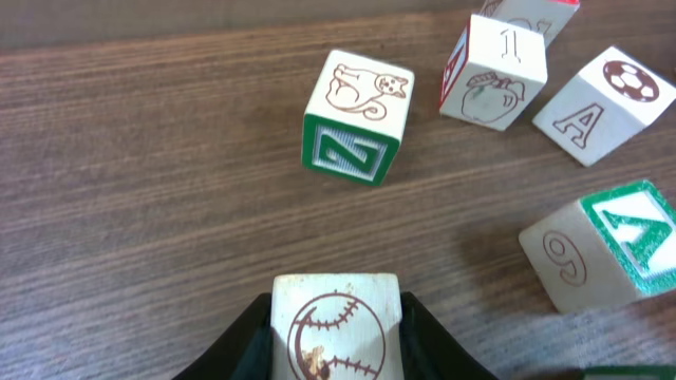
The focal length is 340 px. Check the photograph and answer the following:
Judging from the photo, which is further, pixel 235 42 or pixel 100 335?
pixel 235 42

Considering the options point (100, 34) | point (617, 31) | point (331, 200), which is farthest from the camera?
point (617, 31)

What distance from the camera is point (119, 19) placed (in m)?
0.142

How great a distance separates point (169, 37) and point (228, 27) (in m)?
0.026

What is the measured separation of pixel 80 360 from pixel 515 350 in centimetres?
12.6

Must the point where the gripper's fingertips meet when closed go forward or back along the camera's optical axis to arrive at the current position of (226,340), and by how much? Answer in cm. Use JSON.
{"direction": "back", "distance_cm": 2.8}

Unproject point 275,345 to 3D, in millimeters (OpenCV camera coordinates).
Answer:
(-15, 36, 79)

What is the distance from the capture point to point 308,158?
4.80 inches

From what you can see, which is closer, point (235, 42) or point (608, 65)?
point (608, 65)

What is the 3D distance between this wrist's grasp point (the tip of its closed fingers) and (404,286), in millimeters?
28

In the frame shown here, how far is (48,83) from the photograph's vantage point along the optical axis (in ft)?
0.433

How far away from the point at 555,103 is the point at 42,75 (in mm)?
206

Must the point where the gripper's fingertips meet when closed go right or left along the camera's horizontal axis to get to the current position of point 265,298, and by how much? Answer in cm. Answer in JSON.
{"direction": "left", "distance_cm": 1.8}

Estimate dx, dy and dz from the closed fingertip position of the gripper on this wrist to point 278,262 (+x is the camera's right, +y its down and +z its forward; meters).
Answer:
(-0.018, -0.011, 0.015)

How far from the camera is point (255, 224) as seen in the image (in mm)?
116

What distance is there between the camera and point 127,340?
95 mm

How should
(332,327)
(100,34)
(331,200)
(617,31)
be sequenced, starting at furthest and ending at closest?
1. (617,31)
2. (100,34)
3. (331,200)
4. (332,327)

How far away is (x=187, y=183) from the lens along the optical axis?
12.0 centimetres

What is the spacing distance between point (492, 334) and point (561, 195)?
0.066 meters

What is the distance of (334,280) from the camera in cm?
8.6

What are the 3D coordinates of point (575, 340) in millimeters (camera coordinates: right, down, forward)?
(77, 49, 110)

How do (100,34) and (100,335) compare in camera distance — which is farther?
(100,34)

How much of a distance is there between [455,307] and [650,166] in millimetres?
120

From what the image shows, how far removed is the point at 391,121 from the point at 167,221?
0.079 m

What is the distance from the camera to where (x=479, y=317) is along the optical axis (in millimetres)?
110

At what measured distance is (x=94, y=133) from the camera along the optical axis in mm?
124

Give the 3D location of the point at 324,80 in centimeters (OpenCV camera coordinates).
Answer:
(-0.4, -3.5, 10.8)
